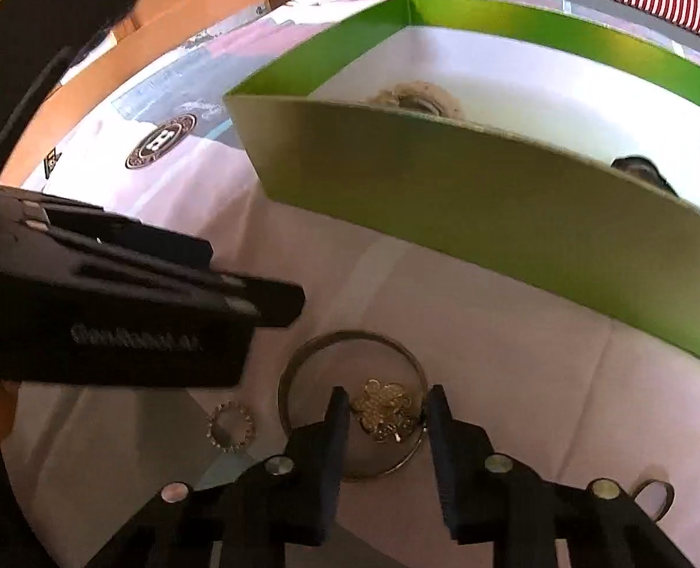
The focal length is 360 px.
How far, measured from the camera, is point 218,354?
2.96 inches

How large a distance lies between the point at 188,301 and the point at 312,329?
0.286ft

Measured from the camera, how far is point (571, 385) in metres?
0.12

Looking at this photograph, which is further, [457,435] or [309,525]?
[457,435]

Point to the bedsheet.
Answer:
(542, 393)

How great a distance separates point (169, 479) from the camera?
12.7 cm

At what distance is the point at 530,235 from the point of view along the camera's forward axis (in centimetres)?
12.1

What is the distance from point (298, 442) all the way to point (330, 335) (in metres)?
0.07

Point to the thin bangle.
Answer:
(302, 361)

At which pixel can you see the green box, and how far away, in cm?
(512, 217), 11.9 cm

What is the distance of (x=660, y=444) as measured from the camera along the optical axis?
0.300ft

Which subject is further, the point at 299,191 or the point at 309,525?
the point at 299,191

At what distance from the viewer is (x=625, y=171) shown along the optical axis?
13.1 cm

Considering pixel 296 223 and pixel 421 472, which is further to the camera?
pixel 296 223

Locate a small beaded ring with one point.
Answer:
(229, 426)

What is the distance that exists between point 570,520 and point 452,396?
73mm

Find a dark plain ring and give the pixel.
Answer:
[653,495]

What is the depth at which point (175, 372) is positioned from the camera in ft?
0.23

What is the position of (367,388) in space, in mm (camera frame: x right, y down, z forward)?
(6, 40, 133)

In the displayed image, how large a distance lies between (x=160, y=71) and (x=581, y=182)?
0.56m

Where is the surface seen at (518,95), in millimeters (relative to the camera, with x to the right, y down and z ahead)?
(124, -149, 227)

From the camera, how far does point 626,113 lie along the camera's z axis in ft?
0.64

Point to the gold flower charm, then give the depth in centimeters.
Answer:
(386,409), 12.6 centimeters
